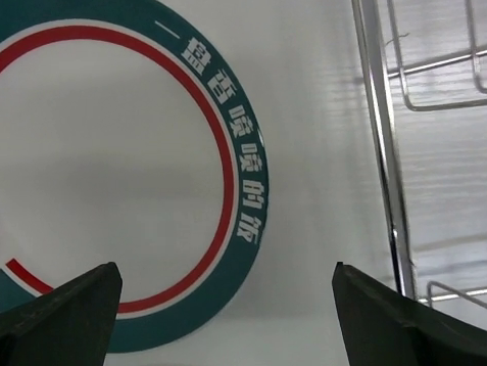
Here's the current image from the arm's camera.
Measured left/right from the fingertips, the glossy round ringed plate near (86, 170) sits 80mm to the left.
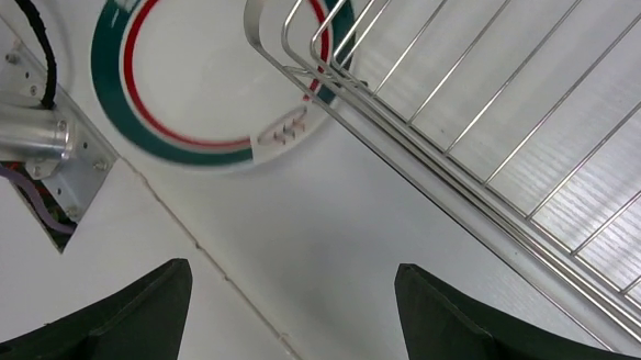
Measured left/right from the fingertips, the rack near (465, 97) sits 113mm to the right.
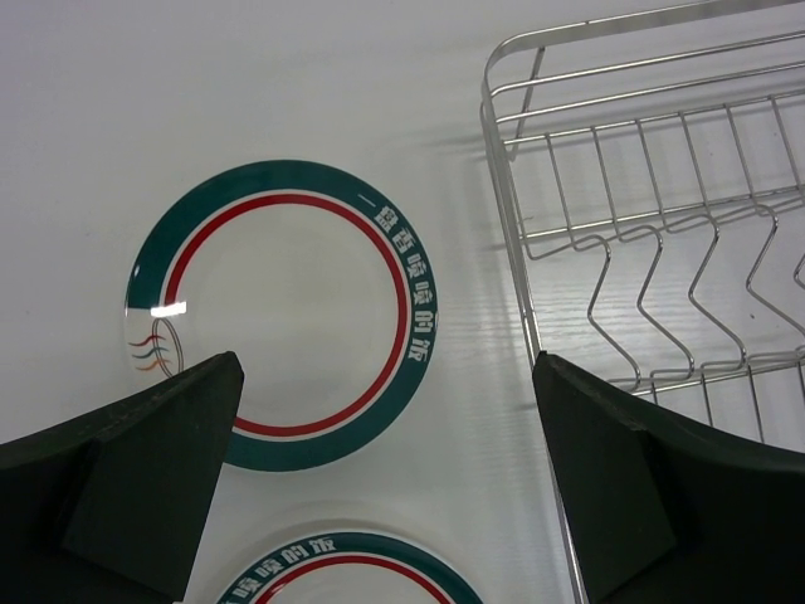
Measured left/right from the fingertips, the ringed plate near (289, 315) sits 70mm to the left.
